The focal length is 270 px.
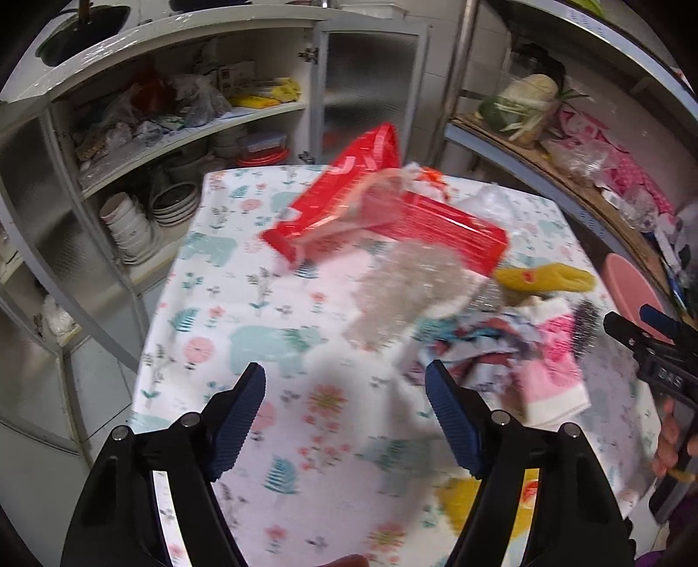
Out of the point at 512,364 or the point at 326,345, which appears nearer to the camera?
the point at 512,364

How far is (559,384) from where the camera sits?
0.129m

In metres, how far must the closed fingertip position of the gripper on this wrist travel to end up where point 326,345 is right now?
0.048

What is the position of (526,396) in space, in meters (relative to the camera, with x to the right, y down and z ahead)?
(0.113, 0.063, 0.133)

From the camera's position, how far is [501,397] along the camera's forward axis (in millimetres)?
156

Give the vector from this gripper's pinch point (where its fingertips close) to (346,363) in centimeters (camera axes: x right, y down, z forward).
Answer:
(-0.1, 0.9, 4.0)

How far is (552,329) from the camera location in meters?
0.140

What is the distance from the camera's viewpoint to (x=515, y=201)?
325mm

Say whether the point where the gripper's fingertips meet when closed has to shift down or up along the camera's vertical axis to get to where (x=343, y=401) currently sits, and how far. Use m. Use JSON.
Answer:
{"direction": "down", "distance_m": 0.030}

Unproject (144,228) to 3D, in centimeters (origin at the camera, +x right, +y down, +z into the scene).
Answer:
(-65.6, -21.8, 66.9)

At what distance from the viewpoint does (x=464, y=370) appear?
0.452ft

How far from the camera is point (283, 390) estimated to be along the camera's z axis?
0.508 feet

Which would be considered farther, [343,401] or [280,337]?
[280,337]

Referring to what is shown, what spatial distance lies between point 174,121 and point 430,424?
38.60 inches

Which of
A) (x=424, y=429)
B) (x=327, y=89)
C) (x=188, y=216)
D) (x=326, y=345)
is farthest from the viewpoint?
(x=188, y=216)

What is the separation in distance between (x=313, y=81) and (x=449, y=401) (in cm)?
93.9

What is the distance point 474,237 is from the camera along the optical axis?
21.1 cm

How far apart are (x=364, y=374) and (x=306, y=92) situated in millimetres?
933

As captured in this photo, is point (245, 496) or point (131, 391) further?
point (131, 391)

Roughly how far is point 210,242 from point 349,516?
0.238 m

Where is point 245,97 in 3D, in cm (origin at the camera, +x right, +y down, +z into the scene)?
(-37.8, -73.3, 74.4)

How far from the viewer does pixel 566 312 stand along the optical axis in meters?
0.139

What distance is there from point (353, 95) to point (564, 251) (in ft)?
2.242

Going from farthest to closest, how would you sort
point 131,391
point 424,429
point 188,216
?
point 188,216
point 131,391
point 424,429

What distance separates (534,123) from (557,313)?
0.517m

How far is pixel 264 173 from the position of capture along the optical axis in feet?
0.956

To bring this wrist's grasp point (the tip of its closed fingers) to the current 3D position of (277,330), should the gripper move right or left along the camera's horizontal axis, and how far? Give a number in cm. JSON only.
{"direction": "left", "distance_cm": 4.8}
